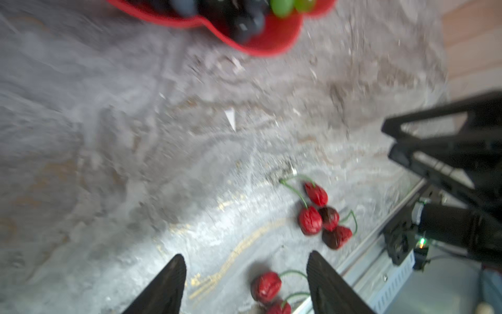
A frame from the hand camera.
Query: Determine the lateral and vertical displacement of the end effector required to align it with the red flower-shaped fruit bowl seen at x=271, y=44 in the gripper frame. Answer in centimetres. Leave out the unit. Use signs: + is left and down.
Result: (-2.1, -10.3)
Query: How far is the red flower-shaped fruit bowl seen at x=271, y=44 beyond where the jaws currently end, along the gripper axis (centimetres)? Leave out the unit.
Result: 9.8
